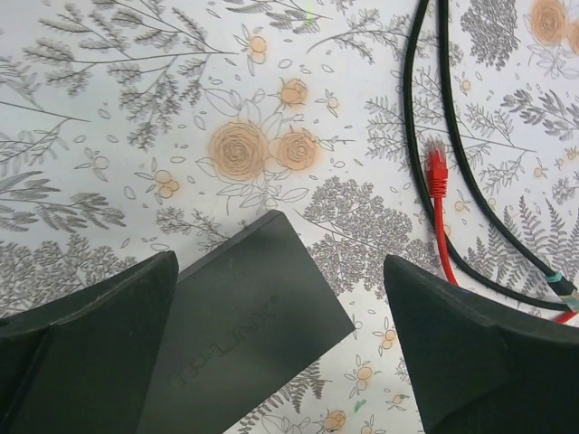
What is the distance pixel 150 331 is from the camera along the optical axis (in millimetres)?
124

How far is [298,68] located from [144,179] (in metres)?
0.127

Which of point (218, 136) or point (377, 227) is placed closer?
point (218, 136)

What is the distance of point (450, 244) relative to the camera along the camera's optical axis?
28.9cm

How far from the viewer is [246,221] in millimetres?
243

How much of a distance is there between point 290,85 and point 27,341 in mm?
217

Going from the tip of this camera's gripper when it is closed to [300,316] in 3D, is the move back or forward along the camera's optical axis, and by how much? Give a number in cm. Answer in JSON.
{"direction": "forward", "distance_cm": 8.7}

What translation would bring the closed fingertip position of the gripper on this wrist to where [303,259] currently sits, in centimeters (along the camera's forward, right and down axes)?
(8.2, 1.5, 0.7)

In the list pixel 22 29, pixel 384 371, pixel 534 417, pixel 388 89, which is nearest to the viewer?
pixel 534 417

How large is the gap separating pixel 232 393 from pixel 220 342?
0.037 metres

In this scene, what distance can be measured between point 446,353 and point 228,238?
0.169m

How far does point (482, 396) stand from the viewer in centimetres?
7.8

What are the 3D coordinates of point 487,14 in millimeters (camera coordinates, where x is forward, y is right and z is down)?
(279, 163, -164)

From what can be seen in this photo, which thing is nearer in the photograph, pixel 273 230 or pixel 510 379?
pixel 510 379

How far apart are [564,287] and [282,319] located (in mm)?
244

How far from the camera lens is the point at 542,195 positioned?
0.315 metres

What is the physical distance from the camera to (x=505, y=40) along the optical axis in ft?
0.941

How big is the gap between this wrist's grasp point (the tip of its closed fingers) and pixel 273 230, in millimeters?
76

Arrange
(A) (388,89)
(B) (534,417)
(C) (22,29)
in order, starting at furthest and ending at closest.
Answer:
(A) (388,89)
(C) (22,29)
(B) (534,417)

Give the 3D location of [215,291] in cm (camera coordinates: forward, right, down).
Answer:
(21.8, -4.1, 4.4)

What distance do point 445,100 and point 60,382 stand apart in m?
0.294

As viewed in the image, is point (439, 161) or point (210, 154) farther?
point (439, 161)

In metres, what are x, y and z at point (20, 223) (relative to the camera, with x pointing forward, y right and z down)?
(0.206, -0.154, 0.002)

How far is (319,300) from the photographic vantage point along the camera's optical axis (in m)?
0.238

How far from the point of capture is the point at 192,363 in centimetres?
21.9

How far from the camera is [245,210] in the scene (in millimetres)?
242

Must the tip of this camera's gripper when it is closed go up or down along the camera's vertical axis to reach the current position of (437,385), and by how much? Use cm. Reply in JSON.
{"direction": "down", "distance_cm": 2.9}
